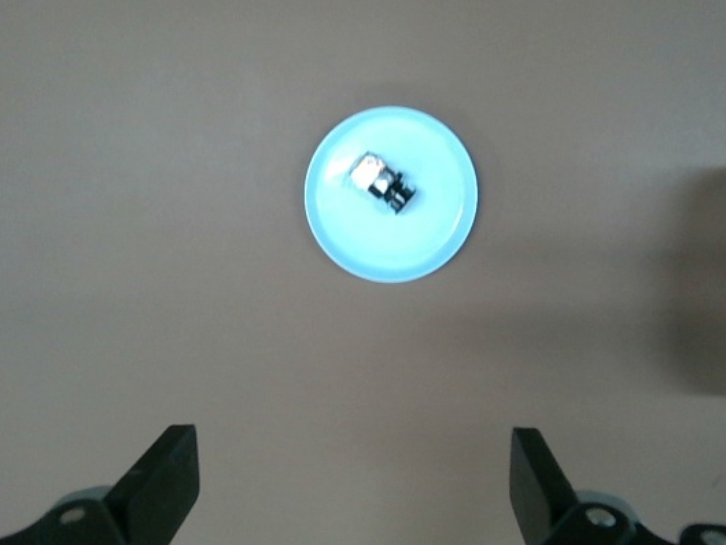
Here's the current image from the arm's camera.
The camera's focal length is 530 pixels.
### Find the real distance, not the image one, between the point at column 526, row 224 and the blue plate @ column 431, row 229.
approx. 10.5 cm

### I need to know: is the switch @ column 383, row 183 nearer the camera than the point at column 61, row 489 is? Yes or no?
yes

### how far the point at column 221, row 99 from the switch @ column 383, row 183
approx. 20.1 cm

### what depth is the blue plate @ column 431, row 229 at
approx. 58.1 cm

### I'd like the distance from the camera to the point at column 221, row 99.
approx. 58.3 cm

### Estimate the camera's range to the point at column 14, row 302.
approx. 63.7 cm

